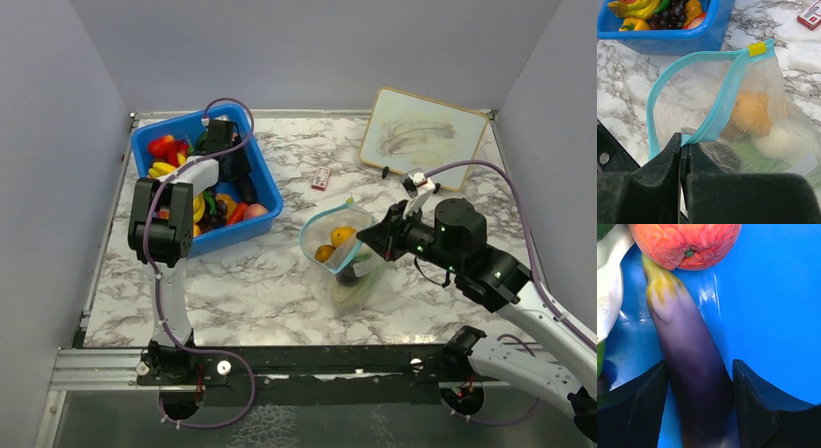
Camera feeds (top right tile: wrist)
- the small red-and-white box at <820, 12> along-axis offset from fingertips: 0.30 m.
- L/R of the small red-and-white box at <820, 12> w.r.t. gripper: Right.
